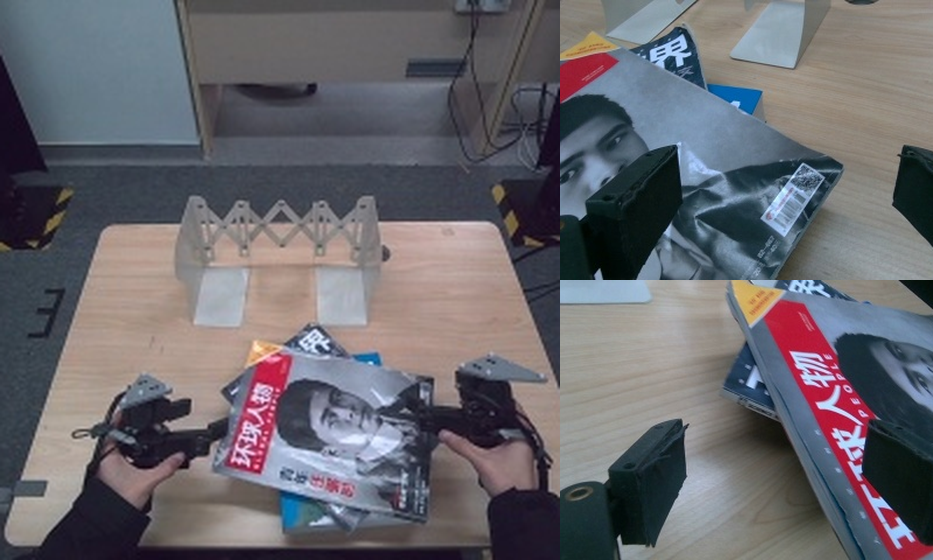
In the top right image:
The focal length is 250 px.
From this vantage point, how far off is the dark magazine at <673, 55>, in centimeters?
Somewhere near 23.2 cm.

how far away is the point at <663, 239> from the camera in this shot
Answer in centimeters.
Close to 12.8 cm.

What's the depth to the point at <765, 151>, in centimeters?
About 14.9 cm.

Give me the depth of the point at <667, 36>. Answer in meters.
Close to 0.249 m.

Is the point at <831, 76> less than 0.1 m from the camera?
no

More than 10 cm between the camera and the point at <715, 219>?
yes

